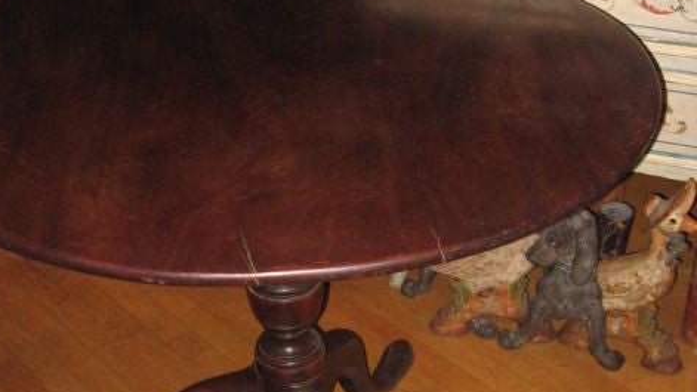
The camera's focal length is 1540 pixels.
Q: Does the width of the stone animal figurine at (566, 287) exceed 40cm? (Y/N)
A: N
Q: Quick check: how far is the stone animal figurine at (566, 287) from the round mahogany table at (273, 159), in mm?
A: It's about 863mm.
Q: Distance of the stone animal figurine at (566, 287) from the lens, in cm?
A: Around 260.8cm.
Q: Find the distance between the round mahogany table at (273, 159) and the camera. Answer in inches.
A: Around 75.7in.
